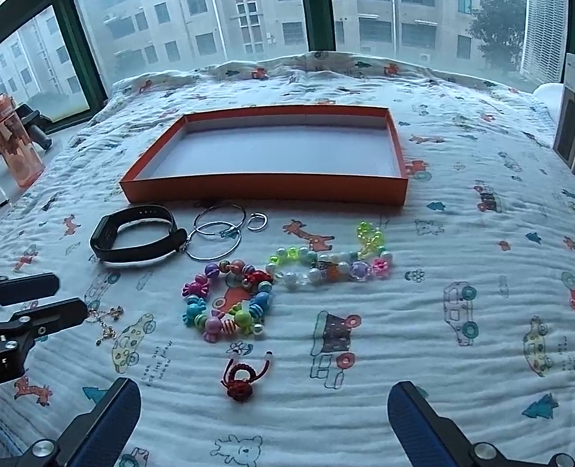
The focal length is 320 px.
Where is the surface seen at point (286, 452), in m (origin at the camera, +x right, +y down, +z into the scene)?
(0.002, 0.112, 0.139)

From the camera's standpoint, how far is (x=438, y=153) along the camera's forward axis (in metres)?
0.36

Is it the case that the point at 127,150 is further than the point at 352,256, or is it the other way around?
the point at 127,150

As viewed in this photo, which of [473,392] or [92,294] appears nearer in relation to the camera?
[473,392]

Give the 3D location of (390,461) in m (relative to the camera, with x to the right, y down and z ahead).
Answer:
(0.057, 0.114, 0.130)

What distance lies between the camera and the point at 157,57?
67.7 centimetres

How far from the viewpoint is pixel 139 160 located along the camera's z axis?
0.36 meters

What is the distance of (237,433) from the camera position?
149mm

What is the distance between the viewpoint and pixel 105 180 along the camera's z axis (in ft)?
1.33

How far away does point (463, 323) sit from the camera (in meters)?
0.19

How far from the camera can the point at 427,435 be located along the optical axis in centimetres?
7.2

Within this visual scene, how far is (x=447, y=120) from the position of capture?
0.44m

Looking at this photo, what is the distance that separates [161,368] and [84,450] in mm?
136

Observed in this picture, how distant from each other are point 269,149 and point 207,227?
0.493 feet

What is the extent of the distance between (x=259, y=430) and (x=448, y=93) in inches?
24.67

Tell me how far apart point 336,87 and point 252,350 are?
1.683ft

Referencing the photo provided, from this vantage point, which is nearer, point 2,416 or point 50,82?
point 2,416

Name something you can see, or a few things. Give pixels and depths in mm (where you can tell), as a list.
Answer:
- bead bracelet (229, 304)
- red knot ring (242, 380)
- shallow box (261, 189): 305 mm
- blanket (470, 220): 268 mm
